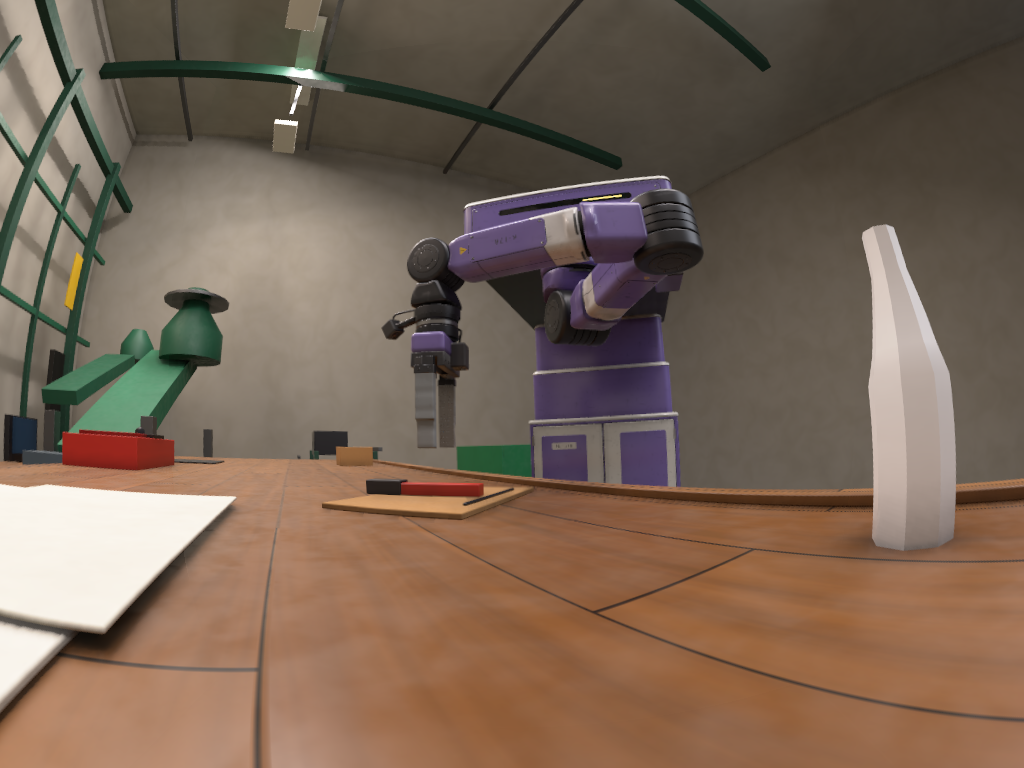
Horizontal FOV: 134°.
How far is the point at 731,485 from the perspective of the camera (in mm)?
5506

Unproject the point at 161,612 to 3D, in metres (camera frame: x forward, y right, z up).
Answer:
(0.134, -0.159, -0.103)

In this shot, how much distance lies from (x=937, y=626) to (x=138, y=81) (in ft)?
19.971

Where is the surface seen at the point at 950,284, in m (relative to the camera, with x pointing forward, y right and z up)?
(2.865, 4.629, 1.050)

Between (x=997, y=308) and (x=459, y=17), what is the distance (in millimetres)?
6032

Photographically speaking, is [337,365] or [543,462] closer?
[543,462]

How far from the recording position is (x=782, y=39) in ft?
9.471

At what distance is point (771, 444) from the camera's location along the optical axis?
4991mm

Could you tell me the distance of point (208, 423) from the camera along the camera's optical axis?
382.4cm

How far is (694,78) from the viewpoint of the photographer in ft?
12.286

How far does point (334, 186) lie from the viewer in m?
4.811

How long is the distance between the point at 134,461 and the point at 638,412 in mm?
1516

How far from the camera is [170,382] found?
2214mm

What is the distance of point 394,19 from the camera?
117.57 inches

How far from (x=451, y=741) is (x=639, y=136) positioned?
6.089m

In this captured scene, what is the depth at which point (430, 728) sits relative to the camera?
0.091 metres

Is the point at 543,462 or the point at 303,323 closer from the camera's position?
the point at 543,462

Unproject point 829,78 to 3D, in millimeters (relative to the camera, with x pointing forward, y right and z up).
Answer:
(3216, 3666, 3527)

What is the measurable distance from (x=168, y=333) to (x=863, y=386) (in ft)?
21.817

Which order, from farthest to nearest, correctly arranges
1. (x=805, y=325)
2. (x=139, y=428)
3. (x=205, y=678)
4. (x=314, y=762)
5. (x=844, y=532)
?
(x=805, y=325), (x=139, y=428), (x=844, y=532), (x=205, y=678), (x=314, y=762)

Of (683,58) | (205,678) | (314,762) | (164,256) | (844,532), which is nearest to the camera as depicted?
(314,762)

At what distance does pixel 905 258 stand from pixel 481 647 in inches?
221.95
